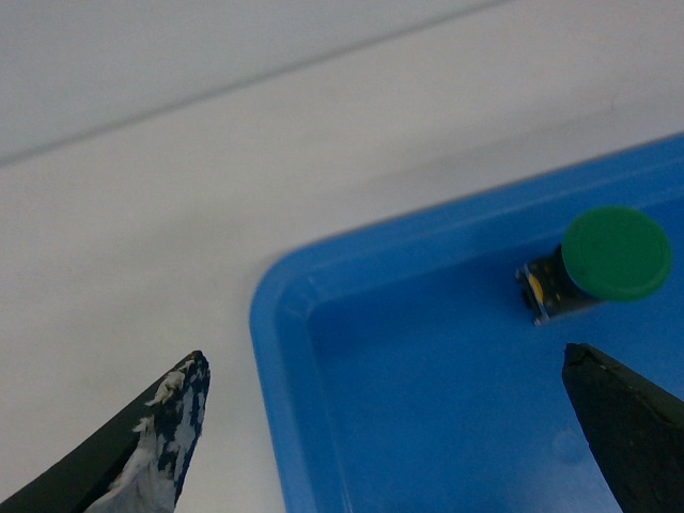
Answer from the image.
**Compare the spot at (547, 72) with the spot at (527, 290): which one is closer to the camera?
A) the spot at (527, 290)
B) the spot at (547, 72)**
A) the spot at (527, 290)

**Compare the spot at (471, 364) with the spot at (330, 190): which one is closer to the camera?
A) the spot at (330, 190)
B) the spot at (471, 364)**
B) the spot at (471, 364)

**Compare the spot at (386, 47) with the spot at (179, 294): which one is closer to the camera?
A) the spot at (386, 47)
B) the spot at (179, 294)**
B) the spot at (179, 294)

**is the camera less than 16 centimetres away from the spot at (528, 53)
A) Yes
B) No**
B) No

**How far would I have to move to get from the spot at (527, 290) to the spot at (528, 53) in a straight line?
A) 9.9 centimetres
B) 5.7 centimetres
C) 17.3 centimetres
D) 3.3 centimetres**
C) 17.3 centimetres

**What's the length of the vector from the spot at (471, 364) to the spot at (547, 72)?
A) 28.6 centimetres
B) 19.4 centimetres**
B) 19.4 centimetres

